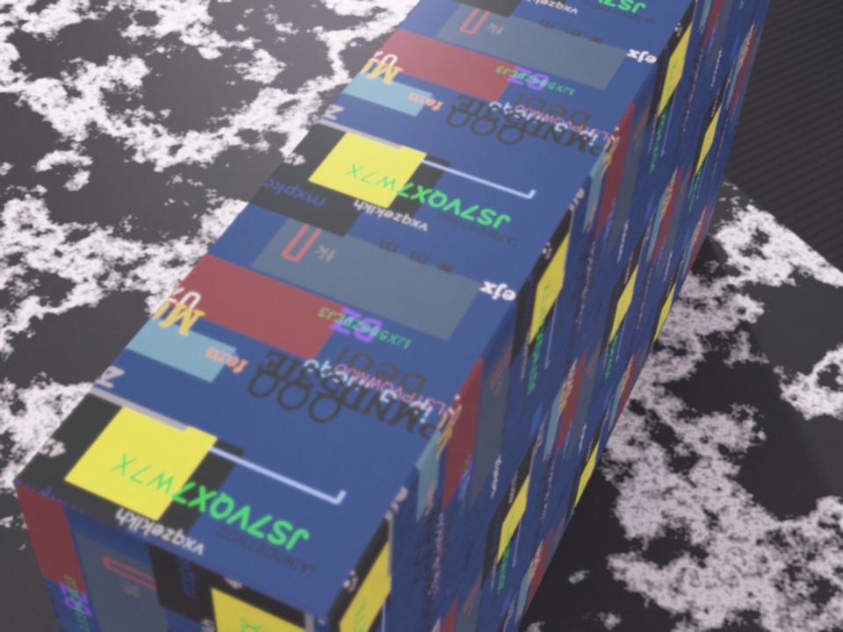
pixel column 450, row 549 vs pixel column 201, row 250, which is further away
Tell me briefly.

It would be pixel column 201, row 250.

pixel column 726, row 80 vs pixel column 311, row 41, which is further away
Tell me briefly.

It would be pixel column 311, row 41.

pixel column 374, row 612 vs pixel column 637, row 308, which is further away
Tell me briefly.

It would be pixel column 637, row 308.

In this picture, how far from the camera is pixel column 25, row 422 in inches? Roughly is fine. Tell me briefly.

Maybe 17 inches.

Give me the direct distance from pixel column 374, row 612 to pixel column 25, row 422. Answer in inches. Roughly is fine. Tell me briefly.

They're about 10 inches apart.

